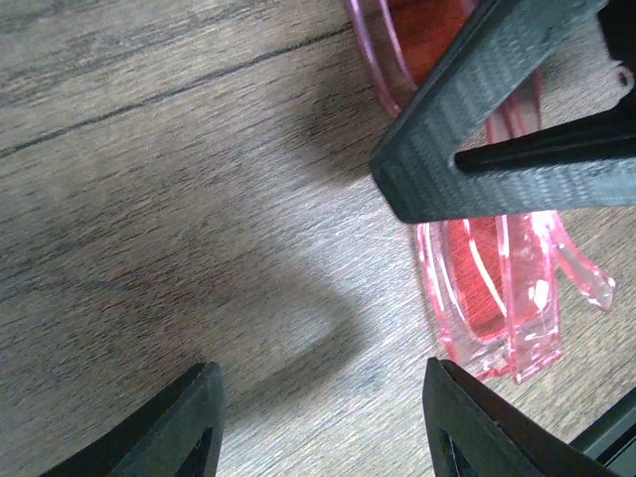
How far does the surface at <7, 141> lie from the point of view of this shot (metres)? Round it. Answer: Somewhere near 0.07 metres.
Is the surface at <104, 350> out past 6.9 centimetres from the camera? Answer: yes
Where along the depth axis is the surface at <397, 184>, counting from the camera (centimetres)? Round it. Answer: Roughly 7 centimetres.
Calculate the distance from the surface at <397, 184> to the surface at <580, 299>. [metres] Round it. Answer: Somewhere around 0.11 metres.
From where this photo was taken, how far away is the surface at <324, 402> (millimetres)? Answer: Approximately 111 millimetres.
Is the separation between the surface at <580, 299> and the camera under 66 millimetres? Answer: no
